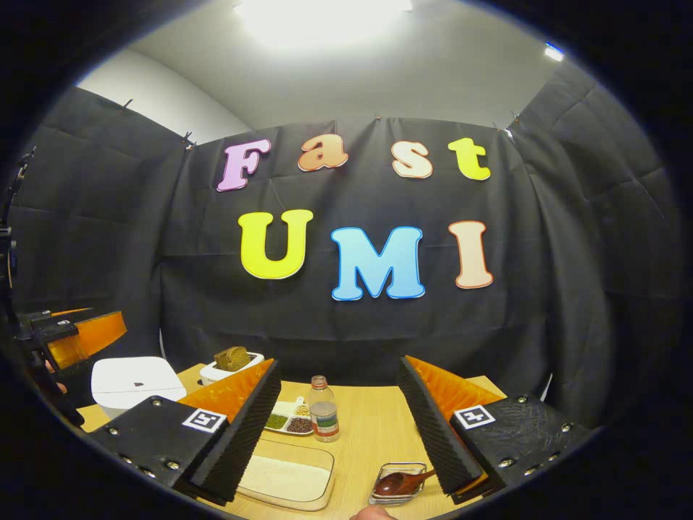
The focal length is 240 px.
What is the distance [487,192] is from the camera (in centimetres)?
82.0

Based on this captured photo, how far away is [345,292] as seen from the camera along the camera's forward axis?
81.0 centimetres

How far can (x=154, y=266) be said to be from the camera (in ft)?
2.700

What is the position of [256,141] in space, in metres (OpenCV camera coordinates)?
(-0.453, -0.699, 0.984)

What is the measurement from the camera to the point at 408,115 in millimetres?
1930

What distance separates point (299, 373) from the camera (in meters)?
0.769

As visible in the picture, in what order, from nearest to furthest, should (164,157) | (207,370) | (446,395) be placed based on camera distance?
(446,395)
(207,370)
(164,157)

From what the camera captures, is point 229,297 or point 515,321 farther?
point 229,297

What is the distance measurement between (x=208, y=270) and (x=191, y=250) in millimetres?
150

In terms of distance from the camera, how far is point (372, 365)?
74.8cm

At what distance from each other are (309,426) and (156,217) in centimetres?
116.8

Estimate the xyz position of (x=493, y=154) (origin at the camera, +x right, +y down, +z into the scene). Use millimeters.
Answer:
(719, -579, 846)

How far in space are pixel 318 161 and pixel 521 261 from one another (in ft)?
3.169

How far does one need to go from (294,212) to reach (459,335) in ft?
2.702

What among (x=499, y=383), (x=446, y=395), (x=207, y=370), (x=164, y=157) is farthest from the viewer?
(x=164, y=157)

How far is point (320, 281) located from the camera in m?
0.831

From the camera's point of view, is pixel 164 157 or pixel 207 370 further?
pixel 164 157

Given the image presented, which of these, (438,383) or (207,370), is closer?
(438,383)

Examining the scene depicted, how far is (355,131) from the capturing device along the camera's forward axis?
960 mm

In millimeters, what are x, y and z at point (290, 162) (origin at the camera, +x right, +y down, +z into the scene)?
(-248, -504, 945)

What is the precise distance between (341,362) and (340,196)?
71.5 centimetres

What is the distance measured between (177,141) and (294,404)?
5.314ft

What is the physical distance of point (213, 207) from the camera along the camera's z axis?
917mm
